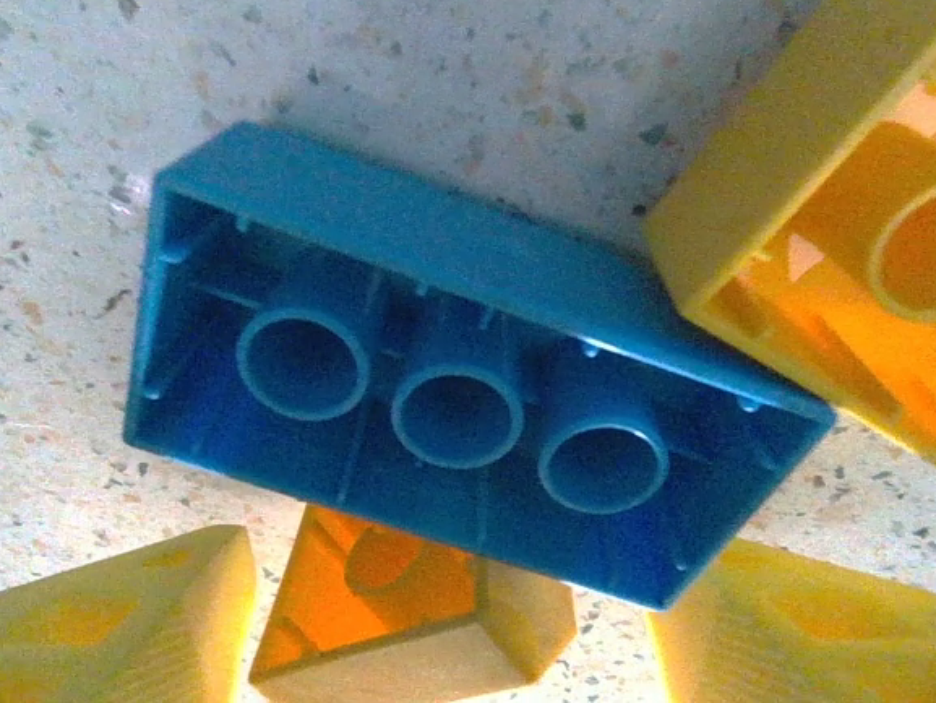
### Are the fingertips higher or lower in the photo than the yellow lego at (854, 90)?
Lower.

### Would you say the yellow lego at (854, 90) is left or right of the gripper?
Right.

